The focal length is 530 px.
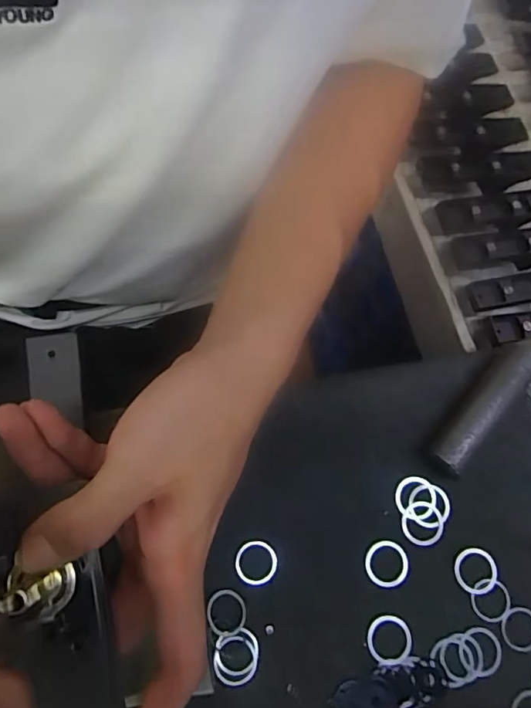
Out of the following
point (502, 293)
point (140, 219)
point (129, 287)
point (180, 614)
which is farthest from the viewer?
point (502, 293)

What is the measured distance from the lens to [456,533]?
317mm

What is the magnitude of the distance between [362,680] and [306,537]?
0.264 feet

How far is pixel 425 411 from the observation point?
33.9 cm

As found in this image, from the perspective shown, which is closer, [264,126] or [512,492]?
[264,126]

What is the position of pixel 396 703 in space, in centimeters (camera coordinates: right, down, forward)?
(7.2, 19.2, 28.7)

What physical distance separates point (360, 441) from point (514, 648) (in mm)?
146

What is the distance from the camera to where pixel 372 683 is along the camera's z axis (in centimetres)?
28.8

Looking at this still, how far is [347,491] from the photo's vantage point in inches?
12.46

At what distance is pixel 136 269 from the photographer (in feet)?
1.197

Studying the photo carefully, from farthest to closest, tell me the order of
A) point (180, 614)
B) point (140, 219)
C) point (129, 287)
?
point (129, 287) → point (140, 219) → point (180, 614)

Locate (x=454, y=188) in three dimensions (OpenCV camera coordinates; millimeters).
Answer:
(229, -200, 636)

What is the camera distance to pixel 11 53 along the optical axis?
0.657ft

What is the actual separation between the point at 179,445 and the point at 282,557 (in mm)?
135

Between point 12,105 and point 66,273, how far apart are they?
0.146 m

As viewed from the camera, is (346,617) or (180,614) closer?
(180,614)

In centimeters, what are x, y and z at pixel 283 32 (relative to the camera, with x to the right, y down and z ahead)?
(0.8, -14.0, 23.0)

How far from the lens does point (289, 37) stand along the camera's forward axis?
23.4 centimetres

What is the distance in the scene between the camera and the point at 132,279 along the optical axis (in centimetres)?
37.7

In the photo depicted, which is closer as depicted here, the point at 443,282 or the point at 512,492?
the point at 512,492

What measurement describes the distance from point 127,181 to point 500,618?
1.062ft

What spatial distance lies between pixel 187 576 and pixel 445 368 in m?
0.222

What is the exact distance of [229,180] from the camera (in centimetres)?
29.5
